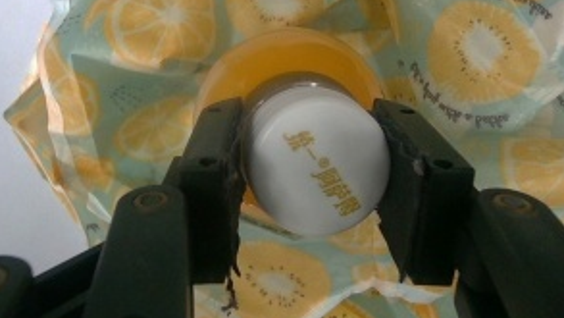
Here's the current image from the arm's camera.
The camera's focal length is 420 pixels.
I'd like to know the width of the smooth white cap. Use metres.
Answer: 0.031
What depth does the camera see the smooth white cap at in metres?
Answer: 0.088
